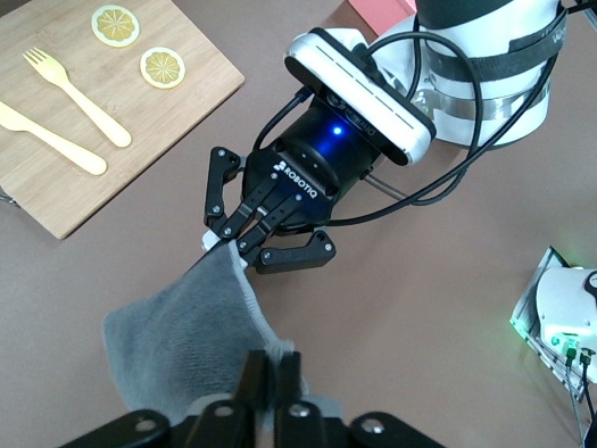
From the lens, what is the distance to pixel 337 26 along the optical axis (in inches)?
30.00

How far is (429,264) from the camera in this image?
29.54 inches

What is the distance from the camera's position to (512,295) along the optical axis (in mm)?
818

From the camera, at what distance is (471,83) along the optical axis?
341mm

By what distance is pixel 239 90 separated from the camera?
66.1 cm

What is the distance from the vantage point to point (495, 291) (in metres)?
0.80

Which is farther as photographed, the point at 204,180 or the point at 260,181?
the point at 204,180

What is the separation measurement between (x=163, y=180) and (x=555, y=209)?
2.590 feet

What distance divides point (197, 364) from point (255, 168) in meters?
0.18

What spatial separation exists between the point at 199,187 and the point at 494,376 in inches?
23.24

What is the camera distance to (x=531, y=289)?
2.767 ft

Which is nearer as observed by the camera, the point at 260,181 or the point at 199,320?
the point at 199,320

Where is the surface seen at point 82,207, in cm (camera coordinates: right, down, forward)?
(-26.4, -2.0, 53.6)

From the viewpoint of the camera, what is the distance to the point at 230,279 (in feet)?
0.68

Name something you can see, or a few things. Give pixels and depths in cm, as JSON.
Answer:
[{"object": "cloth", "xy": [177, 320], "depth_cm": 22.1}]

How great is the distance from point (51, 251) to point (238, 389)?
47.5 centimetres

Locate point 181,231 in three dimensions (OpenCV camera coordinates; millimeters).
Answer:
(-156, 10, 589)

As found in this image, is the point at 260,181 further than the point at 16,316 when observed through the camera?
No
